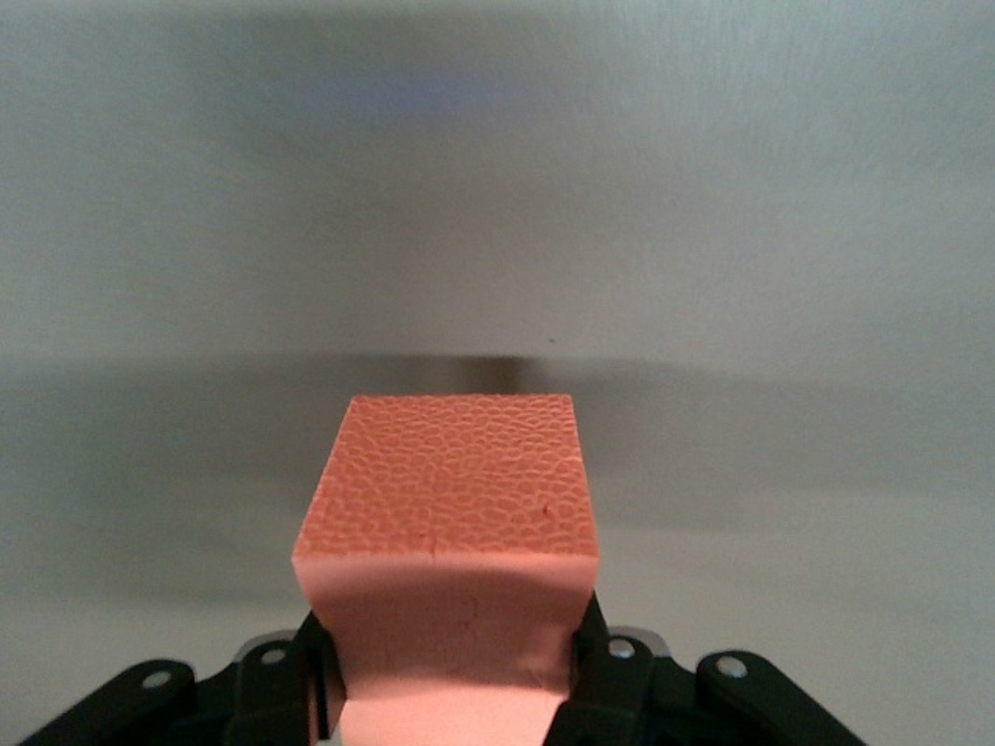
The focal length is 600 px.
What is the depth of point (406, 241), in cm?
17.3
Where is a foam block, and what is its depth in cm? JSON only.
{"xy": [446, 547], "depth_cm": 11.7}
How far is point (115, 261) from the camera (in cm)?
18.2
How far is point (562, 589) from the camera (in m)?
0.119
